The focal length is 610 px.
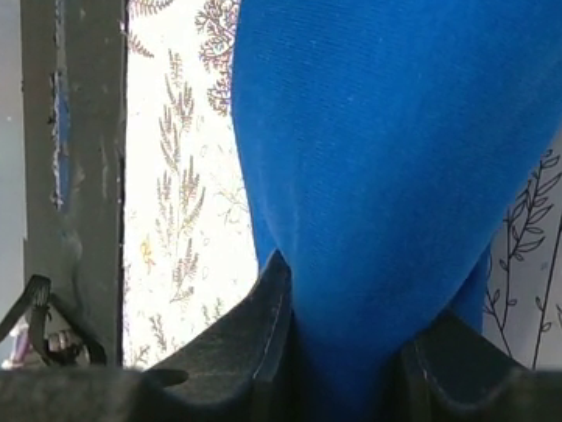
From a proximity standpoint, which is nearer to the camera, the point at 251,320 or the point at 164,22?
the point at 251,320

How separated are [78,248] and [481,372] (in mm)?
305

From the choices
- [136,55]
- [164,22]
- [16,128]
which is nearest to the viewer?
[164,22]

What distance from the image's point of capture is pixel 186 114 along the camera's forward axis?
23.6cm

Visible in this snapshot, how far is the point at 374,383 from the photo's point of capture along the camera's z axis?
9.3 cm

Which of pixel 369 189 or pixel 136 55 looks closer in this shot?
pixel 369 189

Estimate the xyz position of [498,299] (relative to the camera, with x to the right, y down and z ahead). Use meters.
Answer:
(0.051, 0.021, 0.139)

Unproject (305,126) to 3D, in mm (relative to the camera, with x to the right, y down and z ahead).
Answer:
(4, -13, 97)

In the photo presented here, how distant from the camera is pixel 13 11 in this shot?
1.211ft

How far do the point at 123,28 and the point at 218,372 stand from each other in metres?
0.224

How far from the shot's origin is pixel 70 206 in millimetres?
347

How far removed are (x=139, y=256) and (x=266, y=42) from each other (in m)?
0.198

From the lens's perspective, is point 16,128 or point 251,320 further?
point 16,128

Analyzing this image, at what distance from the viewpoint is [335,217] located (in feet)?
0.302

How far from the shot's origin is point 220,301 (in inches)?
9.37

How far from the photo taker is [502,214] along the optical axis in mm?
96

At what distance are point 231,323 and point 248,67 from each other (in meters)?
0.046

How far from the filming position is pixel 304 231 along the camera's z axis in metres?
0.096

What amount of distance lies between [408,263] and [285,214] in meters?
0.024

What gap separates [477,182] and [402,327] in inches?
0.97

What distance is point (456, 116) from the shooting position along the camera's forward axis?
8.6 cm

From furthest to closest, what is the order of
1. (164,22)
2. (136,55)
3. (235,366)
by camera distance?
(136,55), (164,22), (235,366)

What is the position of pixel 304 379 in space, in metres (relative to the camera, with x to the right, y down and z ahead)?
(0.004, 0.026, 0.096)
